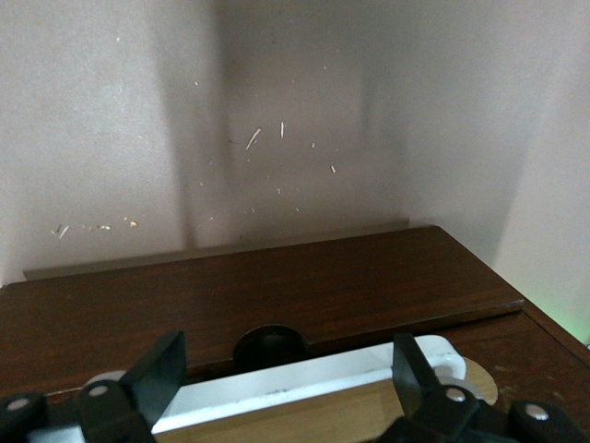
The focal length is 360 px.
Say the depth of the handle located at (295,388). Use a full sentence.
Answer: The distance between the lens and the handle located at (295,388) is 139 mm.
The spot at (287,47) — depth? Use a full sentence.
Answer: In this image, the depth of the spot at (287,47) is roughly 223 mm.
Next, the distance between the handle located at (295,388) and the spot at (292,31). Use a full sentence.
Answer: The Euclidean distance from the handle located at (295,388) to the spot at (292,31) measures 200 mm.
